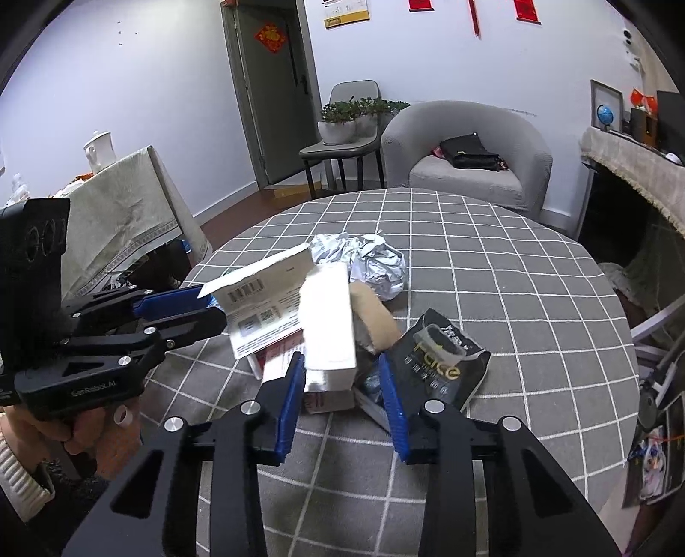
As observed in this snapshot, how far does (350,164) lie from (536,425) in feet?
6.21

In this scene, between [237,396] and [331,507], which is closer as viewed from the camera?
[331,507]

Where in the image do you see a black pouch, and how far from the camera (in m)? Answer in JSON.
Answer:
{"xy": [436, 364], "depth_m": 0.133}

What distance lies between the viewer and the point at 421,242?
0.899 feet

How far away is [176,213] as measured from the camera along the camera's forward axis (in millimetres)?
621

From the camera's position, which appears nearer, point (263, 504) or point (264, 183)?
point (263, 504)

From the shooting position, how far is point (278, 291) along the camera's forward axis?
177 millimetres

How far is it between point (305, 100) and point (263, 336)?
3.07m

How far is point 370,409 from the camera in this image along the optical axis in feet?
0.42

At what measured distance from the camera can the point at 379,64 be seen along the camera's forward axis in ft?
3.84

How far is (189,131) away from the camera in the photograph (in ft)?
5.07

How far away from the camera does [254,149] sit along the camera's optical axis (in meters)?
2.13

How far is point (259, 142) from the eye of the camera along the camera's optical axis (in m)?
2.13

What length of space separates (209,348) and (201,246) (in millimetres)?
621

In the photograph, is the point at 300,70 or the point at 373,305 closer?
the point at 373,305

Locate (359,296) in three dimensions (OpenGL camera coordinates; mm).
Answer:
(12, -5, -182)

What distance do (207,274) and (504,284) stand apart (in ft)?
1.04

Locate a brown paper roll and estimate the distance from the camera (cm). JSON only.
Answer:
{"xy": [374, 317], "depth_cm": 16.8}

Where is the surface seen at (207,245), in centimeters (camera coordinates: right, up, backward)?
(-40.9, 13.2, -72.2)
